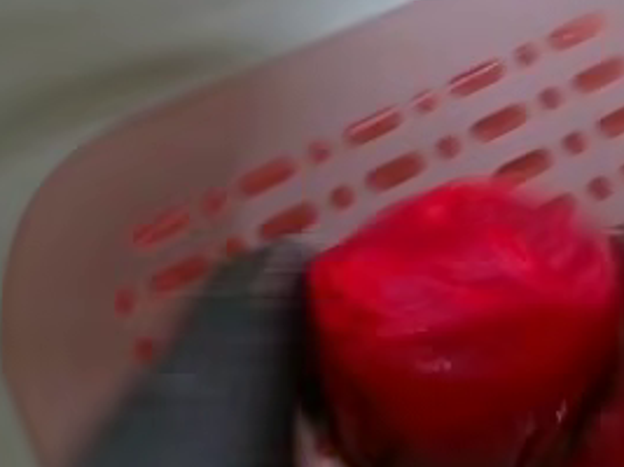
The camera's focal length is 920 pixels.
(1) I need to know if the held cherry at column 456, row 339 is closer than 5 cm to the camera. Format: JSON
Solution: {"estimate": false}
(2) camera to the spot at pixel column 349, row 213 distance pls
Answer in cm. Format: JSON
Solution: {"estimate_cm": 12.9}
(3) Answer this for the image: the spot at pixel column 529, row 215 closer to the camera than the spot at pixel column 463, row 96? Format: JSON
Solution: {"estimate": true}
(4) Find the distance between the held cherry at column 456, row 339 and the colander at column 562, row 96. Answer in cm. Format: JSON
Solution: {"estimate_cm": 6.7}
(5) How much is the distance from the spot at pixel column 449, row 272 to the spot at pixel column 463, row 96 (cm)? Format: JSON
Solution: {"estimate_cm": 5.9}
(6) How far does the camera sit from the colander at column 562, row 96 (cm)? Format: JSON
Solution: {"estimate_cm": 13.3}
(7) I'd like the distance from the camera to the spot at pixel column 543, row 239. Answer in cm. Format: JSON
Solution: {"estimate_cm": 8.1}
